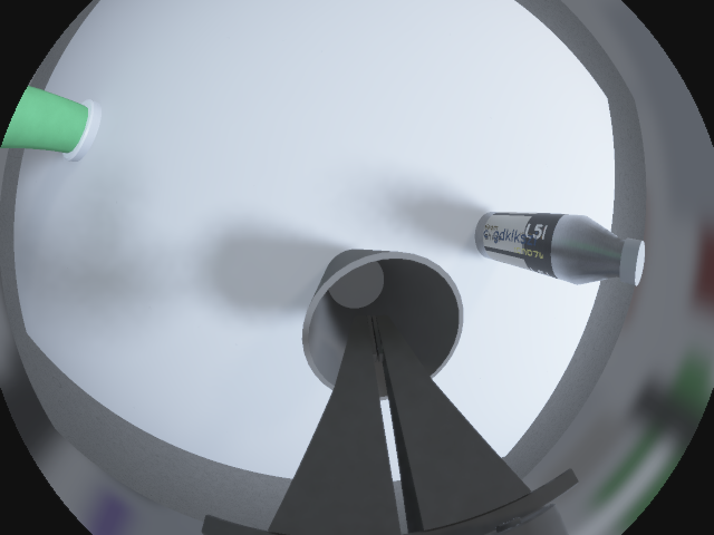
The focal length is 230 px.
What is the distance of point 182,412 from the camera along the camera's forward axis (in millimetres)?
222

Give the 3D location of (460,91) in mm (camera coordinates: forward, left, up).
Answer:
(197, -118, 202)

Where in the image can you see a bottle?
(559, 246)

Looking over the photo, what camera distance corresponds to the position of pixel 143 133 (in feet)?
0.495

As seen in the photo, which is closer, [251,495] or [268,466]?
[268,466]

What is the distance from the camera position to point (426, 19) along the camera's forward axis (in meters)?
0.169

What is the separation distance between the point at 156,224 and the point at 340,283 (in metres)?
0.205

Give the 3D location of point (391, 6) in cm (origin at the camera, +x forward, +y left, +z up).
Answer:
(15.9, -4.3, 33.1)

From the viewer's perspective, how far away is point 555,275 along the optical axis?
0.140 meters

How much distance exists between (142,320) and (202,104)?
25.2cm

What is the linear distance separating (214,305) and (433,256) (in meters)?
0.228

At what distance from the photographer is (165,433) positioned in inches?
8.85

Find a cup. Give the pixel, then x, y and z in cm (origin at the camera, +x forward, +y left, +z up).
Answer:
(383, 293), at (21.9, -2.5, -2.5)

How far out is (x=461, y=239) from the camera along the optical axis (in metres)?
0.231

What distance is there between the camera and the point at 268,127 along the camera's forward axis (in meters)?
0.180

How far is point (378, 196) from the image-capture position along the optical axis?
209 mm

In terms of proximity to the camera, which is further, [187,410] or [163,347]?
[187,410]

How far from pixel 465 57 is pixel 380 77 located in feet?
0.437

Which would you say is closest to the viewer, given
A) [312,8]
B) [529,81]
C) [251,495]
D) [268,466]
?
[312,8]
